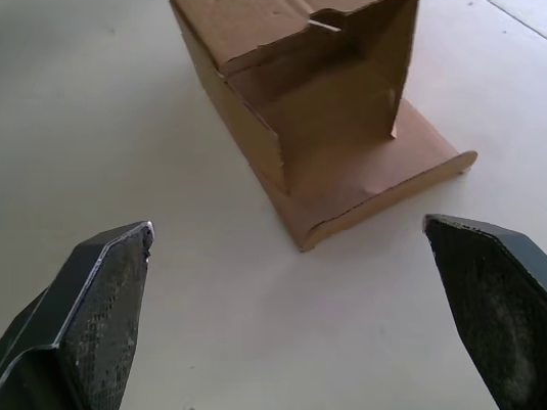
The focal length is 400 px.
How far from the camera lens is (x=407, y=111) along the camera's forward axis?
0.741 ft

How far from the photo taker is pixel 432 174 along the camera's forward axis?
193 millimetres

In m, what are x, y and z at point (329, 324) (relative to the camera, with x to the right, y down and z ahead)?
(0.023, 0.049, 0.164)

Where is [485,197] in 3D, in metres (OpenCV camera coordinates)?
(0.099, -0.003, 0.189)

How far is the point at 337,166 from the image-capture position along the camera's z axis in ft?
0.688

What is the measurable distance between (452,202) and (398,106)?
57mm

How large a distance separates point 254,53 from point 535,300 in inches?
5.27

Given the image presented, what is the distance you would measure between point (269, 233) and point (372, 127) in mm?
82

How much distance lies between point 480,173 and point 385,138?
0.161ft

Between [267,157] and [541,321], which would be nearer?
[541,321]

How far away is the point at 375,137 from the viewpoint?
0.216 metres

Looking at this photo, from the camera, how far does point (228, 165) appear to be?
0.736 ft

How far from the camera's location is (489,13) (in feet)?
0.896

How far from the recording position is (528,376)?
66 millimetres

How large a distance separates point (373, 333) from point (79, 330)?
122mm

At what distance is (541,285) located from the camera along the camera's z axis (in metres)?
0.065

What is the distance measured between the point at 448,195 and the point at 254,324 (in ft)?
0.360

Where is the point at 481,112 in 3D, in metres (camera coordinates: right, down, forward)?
(0.113, -0.050, 0.220)

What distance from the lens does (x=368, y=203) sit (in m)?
0.190

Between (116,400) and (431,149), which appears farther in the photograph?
(431,149)
